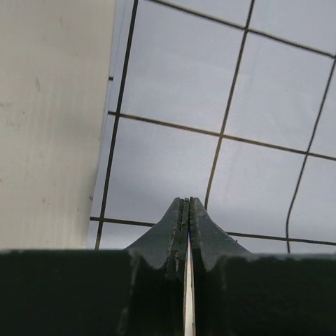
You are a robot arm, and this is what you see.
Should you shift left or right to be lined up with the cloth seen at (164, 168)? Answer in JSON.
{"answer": "left"}
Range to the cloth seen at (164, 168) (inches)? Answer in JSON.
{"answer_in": 9}
